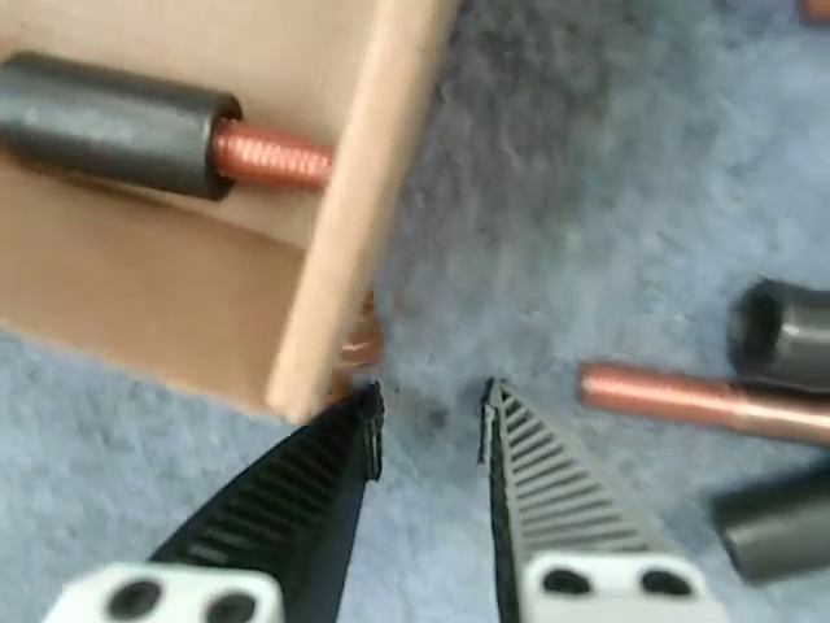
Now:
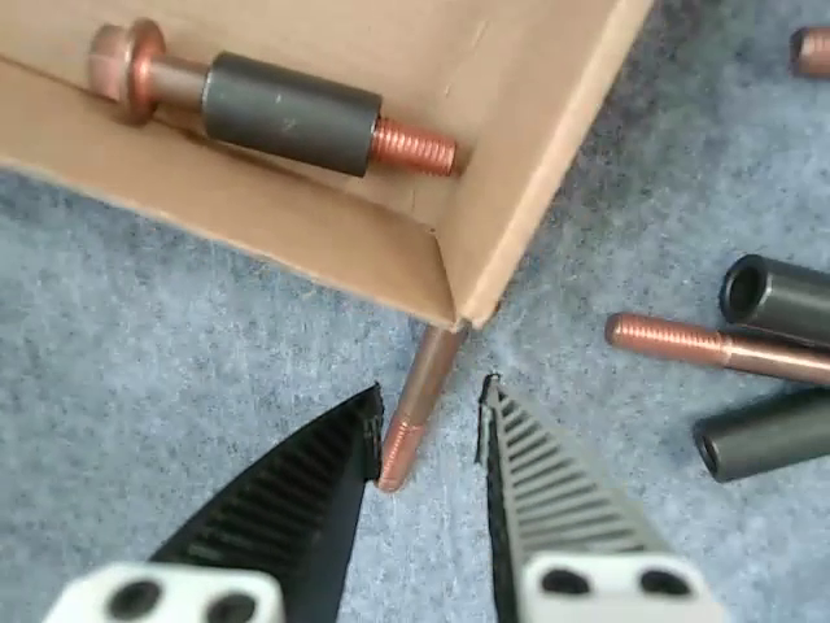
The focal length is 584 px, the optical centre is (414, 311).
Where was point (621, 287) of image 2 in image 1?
[590, 327]
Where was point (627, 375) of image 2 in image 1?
[610, 441]
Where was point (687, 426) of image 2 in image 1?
[701, 505]
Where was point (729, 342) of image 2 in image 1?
[743, 399]
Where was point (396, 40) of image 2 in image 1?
[252, 23]
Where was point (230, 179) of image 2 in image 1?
[32, 212]
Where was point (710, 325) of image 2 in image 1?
[716, 375]
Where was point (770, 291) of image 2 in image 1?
[794, 331]
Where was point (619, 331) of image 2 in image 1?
[587, 386]
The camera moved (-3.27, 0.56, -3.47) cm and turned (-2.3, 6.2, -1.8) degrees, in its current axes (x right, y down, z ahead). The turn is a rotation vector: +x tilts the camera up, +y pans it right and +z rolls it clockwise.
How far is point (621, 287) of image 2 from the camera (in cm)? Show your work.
In image 1: (590, 327)
Lens distortion: small
Corrected for the turn = (590, 327) rotated by (2.3, -6.2, 1.8) degrees = (523, 308)
Parallax in x = 523 − 621 = -98 px
Pixels from centre = 523 − 414 = 109 px
Depth = (focal length × move right − pixels from centre × move ahead) / parallax = (584 × (-3.27) − 109 × (-3.47)) / (-98) = (-1909.68 − (-378.23)) / (-98) = -1531.45 / (-98) = 15.6 cm
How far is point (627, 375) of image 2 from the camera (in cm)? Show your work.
In image 1: (610, 441)
Lens distortion: small
Corrected for the turn = (610, 441) rotated by (2.3, -6.2, 1.8) degrees = (537, 418)
Parallax in x = 537 − 627 = -90 px
Pixels from centre = 537 − 414 = 123 px
Depth = (focal length × move right − pixels from centre × move ahead) / parallax = (584 × (-3.27) − 123 × (-3.47)) / (-90) = (-1909.68 − (-426.81)) / (-90) = -1482.87 / (-90) = 16.5 cm
